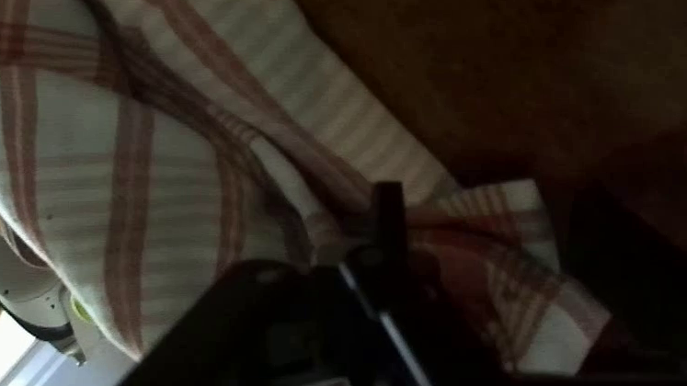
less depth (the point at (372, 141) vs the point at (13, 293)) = The point at (372, 141)
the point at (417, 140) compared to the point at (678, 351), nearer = The point at (678, 351)
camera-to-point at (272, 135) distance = 191 millimeters
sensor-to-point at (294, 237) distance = 200 millimeters
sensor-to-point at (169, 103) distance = 200 millimeters
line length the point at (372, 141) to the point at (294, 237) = 40 millimeters
